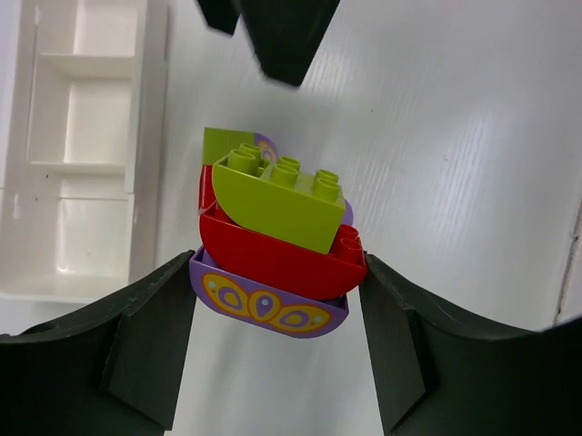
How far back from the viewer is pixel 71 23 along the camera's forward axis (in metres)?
0.310

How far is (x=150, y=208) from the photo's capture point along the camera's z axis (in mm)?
287

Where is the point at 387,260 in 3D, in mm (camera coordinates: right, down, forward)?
(80, 36, 304)

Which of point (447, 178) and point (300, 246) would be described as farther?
point (447, 178)

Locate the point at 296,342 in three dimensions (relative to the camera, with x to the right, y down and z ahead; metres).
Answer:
(0.001, 0.105, 0.300)

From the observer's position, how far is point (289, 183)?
12.3cm

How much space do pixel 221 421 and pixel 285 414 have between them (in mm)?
54

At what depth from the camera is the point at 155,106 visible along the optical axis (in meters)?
0.284

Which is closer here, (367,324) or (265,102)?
(367,324)

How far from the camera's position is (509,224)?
30.5cm

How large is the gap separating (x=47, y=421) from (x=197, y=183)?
26.0 cm

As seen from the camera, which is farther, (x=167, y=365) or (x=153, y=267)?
(x=153, y=267)

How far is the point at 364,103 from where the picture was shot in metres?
0.314

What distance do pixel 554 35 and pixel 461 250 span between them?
0.212 metres

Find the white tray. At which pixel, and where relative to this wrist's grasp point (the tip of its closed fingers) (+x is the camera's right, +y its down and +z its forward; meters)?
(150, 136), offset (-0.106, -0.083, 0.129)

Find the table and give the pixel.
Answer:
[455, 136]

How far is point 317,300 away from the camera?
135 millimetres

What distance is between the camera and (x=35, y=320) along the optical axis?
30.2cm

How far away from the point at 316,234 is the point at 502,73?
0.963 feet
